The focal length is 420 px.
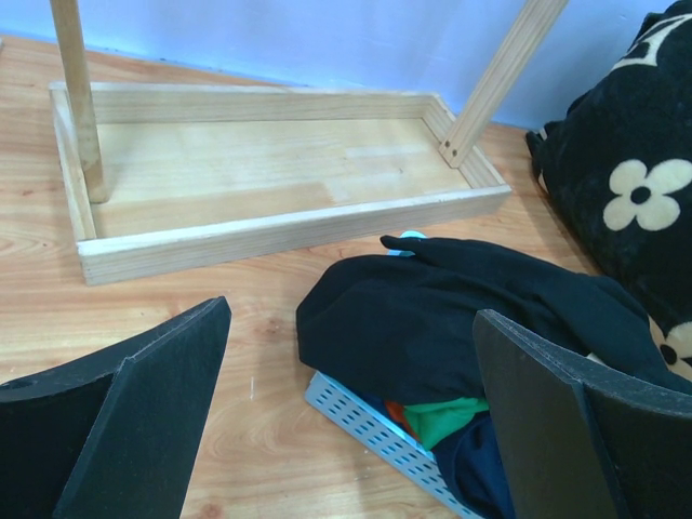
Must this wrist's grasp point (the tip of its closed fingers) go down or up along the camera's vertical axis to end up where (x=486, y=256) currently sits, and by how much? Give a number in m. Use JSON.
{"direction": "up", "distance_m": 0.024}

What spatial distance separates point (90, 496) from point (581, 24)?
934 millimetres

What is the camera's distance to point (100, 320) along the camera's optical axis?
381mm

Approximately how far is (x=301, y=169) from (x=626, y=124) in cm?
46.0

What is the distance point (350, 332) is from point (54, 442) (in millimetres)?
269

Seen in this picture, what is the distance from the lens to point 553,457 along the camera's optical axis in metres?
0.091

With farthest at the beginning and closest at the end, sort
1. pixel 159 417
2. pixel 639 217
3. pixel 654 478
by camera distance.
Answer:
pixel 639 217, pixel 159 417, pixel 654 478

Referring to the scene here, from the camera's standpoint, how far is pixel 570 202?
2.197 feet

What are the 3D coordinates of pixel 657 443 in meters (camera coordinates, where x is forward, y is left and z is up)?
(0.060, -0.044, -0.026)

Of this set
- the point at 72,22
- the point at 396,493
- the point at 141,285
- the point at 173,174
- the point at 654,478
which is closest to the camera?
the point at 654,478

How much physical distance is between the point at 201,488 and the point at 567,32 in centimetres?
88.8

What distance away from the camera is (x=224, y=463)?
352mm

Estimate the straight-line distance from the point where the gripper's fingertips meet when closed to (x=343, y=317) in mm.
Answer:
193

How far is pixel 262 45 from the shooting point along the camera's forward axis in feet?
2.158

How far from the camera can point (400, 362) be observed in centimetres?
29.1

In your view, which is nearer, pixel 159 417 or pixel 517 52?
pixel 159 417

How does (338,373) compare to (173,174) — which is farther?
(173,174)

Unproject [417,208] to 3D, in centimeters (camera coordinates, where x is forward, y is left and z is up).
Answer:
(55.4, -8.6, 7.2)

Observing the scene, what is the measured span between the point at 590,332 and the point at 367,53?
1.895ft

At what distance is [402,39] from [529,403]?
724 millimetres

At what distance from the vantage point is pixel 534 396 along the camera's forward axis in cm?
10.1

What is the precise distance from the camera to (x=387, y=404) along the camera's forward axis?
35.0 centimetres

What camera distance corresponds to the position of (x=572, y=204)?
26.26 inches

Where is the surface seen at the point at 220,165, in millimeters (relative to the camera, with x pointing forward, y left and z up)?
(529, 166, 122)

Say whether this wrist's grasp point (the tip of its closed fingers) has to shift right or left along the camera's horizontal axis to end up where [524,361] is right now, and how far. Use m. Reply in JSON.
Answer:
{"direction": "right", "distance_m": 0.044}

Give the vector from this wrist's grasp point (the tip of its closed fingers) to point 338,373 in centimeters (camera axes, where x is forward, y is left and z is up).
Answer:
(17.5, 1.0, -6.6)

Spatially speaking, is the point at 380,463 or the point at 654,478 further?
the point at 380,463
